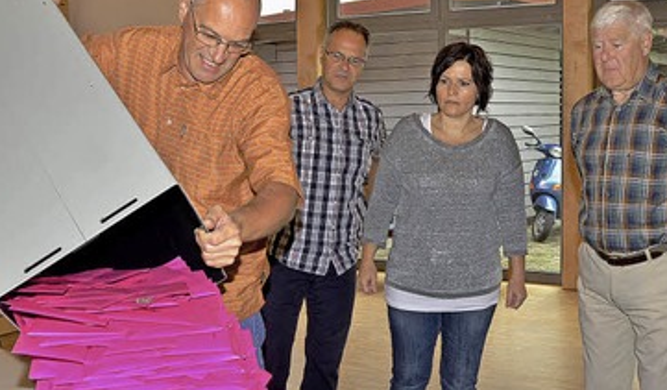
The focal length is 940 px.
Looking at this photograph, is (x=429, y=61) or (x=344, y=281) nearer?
(x=344, y=281)

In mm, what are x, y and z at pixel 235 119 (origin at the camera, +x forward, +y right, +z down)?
(2237, -229, -177)

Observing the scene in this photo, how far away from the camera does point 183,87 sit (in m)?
2.28

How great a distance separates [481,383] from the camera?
513 centimetres

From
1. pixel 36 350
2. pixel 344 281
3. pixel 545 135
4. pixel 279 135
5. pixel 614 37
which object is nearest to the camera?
pixel 36 350

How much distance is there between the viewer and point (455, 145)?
3435 mm

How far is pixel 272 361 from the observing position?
3777 millimetres

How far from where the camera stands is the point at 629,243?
10.0 feet

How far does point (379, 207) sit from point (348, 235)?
252 millimetres

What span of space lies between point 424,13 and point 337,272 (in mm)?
5619

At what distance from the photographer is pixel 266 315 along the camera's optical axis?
3735 mm

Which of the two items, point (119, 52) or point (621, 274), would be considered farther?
point (621, 274)

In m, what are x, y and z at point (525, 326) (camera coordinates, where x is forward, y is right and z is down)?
(6.62, 1.38, 0.94)

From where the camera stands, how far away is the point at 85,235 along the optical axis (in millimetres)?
1513

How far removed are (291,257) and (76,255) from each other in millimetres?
1947

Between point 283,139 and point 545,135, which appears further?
point 545,135

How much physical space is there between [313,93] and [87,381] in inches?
100

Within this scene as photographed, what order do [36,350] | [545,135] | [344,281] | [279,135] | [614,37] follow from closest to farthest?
1. [36,350]
2. [279,135]
3. [614,37]
4. [344,281]
5. [545,135]

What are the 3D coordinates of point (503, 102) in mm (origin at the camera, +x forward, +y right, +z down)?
(8826, 1608, -872)

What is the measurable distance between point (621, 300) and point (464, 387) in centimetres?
69

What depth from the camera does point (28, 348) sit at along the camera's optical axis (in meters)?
1.47

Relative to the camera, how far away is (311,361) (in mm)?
3857

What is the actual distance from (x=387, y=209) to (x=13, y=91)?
205cm
